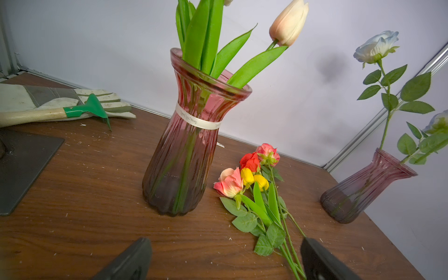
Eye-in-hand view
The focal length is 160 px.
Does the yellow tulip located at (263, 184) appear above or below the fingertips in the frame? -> Above
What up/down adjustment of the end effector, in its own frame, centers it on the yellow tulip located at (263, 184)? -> 14.0 cm down
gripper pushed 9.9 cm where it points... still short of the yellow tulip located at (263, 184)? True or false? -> True
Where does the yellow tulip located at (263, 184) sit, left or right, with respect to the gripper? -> right
